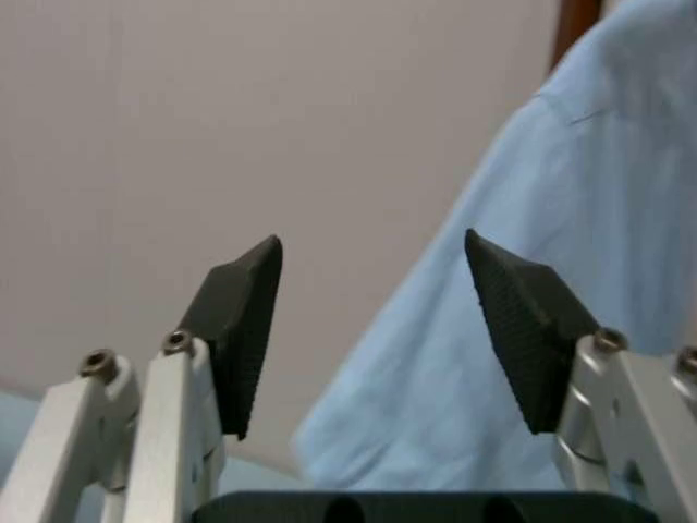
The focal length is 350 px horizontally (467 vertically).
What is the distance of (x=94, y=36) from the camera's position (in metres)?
0.562

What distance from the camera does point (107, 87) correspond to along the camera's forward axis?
564 mm

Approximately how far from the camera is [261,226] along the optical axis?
1.786 ft

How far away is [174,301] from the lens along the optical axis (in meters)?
0.576

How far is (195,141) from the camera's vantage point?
55.0 centimetres

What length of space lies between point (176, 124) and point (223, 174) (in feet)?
0.319

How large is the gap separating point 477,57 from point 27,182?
74.2 centimetres

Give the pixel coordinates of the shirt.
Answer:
(622, 185)

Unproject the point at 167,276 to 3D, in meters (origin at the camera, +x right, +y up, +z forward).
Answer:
(-0.290, -0.013, 0.574)

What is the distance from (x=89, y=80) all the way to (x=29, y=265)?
266mm

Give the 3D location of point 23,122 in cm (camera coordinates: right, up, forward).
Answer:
(-54.5, 18.2, 59.3)

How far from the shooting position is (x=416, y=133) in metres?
0.500

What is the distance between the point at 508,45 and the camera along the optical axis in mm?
475

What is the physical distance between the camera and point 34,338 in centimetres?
61.9

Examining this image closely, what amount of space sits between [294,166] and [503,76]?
1.008 feet
